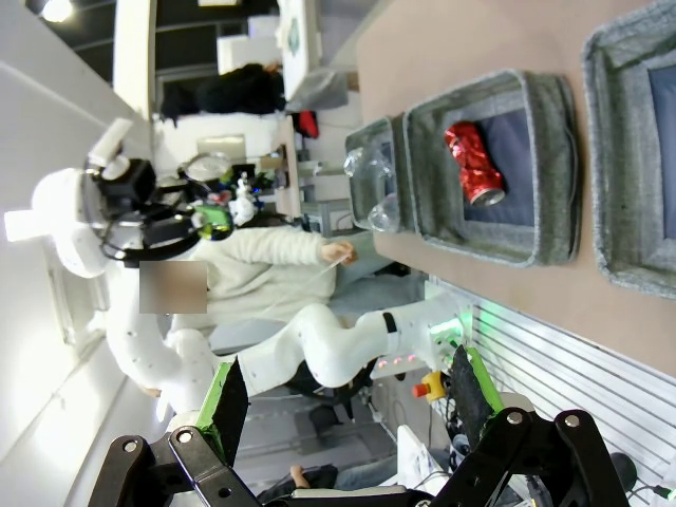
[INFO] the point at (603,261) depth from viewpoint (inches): 10.8
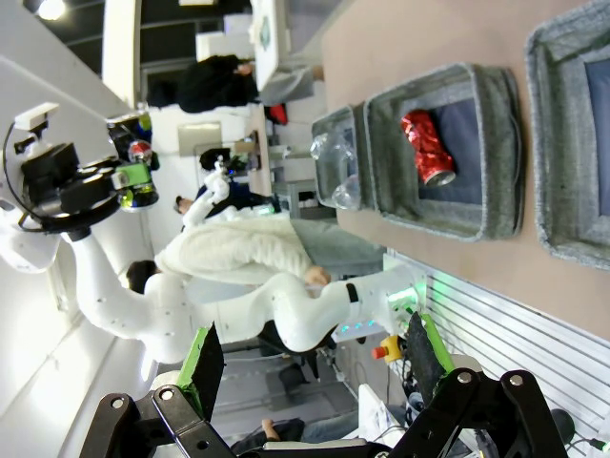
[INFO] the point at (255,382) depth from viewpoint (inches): 170.3
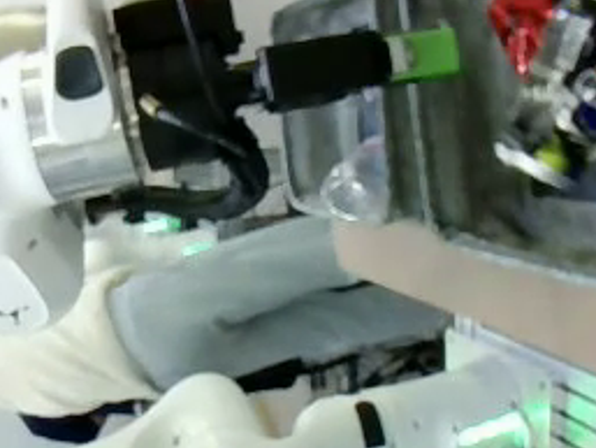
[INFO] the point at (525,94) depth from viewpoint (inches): 20.9
